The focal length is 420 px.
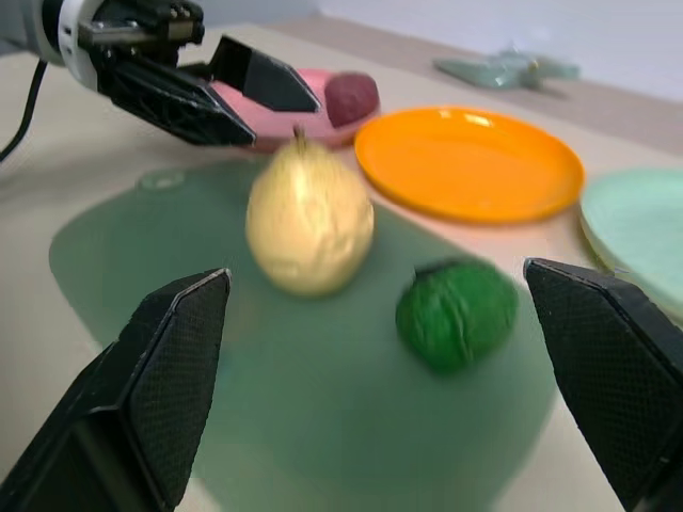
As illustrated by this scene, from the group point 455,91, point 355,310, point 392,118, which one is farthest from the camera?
point 455,91

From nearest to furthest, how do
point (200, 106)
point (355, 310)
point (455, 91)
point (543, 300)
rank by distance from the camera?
point (543, 300) → point (200, 106) → point (355, 310) → point (455, 91)

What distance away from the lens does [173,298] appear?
0.074m

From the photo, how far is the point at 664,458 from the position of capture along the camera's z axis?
60 mm

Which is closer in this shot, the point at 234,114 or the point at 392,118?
the point at 234,114

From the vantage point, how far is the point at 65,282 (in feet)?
0.833

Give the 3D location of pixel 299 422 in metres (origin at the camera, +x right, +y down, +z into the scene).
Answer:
(-0.017, 0.075, 0.189)

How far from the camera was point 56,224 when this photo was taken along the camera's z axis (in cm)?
29.7

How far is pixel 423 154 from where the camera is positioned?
1.316 feet

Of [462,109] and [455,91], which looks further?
[455,91]

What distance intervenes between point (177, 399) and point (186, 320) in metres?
0.013

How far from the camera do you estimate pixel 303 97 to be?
251 millimetres

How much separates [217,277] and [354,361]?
14.0cm

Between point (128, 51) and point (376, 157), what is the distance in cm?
23.9

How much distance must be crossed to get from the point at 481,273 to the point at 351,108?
26.2 cm

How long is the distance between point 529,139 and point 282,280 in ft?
1.000

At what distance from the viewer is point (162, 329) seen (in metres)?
0.067

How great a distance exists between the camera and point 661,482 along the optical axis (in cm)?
6.1

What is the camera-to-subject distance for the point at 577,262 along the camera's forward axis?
28.3cm

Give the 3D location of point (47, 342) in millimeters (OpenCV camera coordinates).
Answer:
(-153, 47, 221)

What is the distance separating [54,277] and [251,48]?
0.603 feet

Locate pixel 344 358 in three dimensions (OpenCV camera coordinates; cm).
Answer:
(0.4, 5.4, 21.7)

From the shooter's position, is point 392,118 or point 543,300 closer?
point 543,300
